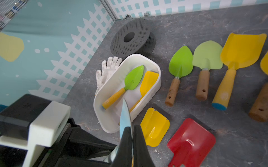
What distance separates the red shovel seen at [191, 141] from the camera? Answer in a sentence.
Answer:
The estimated depth of the red shovel seen at [191, 141] from the camera is 22 cm.
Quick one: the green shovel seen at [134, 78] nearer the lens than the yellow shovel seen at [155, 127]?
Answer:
no
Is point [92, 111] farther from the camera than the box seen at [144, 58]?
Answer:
yes
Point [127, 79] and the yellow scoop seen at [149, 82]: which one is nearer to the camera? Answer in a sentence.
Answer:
Looking at point [127, 79] and the yellow scoop seen at [149, 82], the camera sits closer to the yellow scoop seen at [149, 82].
